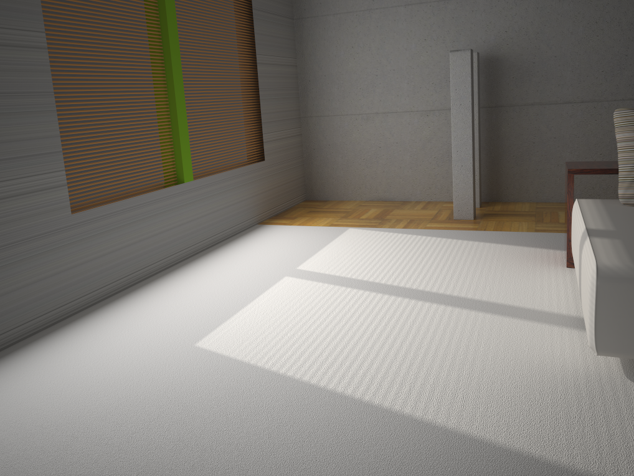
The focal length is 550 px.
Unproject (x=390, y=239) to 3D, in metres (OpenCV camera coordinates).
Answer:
(0.68, 0.01, 5.06)

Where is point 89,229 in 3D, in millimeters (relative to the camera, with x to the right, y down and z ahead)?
(-1564, -60, 3803)

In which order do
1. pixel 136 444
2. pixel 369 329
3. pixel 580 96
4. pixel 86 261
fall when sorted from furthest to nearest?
pixel 580 96, pixel 86 261, pixel 369 329, pixel 136 444

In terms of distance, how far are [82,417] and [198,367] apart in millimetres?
587

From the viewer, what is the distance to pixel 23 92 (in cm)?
325

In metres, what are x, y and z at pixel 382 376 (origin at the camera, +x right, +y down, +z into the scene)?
(0.31, 0.65, 2.67)

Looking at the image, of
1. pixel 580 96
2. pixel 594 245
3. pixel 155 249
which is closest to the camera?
pixel 594 245

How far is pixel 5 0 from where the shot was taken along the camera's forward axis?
3.10 meters

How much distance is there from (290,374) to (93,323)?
5.04 feet

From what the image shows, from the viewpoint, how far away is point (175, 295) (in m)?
3.98

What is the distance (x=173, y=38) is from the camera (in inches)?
178

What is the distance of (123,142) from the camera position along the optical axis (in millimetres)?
4160

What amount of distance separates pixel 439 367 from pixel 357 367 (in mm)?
397

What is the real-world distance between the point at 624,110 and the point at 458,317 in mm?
1829

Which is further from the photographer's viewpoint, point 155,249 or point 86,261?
point 155,249

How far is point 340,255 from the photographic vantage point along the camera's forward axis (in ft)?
15.3

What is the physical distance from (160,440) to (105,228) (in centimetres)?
207

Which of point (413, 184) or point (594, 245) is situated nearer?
point (594, 245)

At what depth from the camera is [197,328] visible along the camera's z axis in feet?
11.0

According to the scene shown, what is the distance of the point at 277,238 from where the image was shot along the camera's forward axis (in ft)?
17.6

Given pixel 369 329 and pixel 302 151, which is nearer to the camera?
pixel 369 329

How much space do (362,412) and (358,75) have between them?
5.00m

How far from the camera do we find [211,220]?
520cm
